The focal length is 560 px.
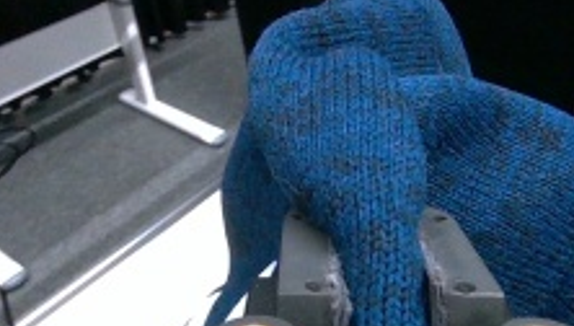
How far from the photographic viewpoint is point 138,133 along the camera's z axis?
6.451 ft

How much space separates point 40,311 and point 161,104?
88.5cm

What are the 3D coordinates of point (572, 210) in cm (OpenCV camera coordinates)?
(6.4, 1.1, 12.2)

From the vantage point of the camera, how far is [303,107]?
10.9 centimetres

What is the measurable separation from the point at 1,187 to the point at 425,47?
6.165 feet

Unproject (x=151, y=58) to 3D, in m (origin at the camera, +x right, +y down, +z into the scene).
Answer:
(-0.559, -0.430, 2.408)

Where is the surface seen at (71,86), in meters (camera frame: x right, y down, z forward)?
(-0.831, -0.290, 2.244)

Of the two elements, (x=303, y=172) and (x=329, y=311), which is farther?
(x=303, y=172)

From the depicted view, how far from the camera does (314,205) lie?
9.6 centimetres

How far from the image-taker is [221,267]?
0.555 metres

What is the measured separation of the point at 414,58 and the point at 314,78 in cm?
4.6

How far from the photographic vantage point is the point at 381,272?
8.5 cm

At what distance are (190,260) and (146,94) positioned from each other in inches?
60.91

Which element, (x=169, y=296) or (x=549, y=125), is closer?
(x=549, y=125)

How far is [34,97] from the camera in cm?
215.5

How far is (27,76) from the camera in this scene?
1.742 metres

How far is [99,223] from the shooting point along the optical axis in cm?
162.2

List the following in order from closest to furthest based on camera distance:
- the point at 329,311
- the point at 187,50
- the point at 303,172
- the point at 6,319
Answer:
the point at 329,311 → the point at 303,172 → the point at 6,319 → the point at 187,50

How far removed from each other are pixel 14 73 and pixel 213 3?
1.168m

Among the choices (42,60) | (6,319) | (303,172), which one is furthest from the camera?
(42,60)

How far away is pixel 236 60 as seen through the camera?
7.701 ft

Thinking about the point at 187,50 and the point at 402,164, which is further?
the point at 187,50
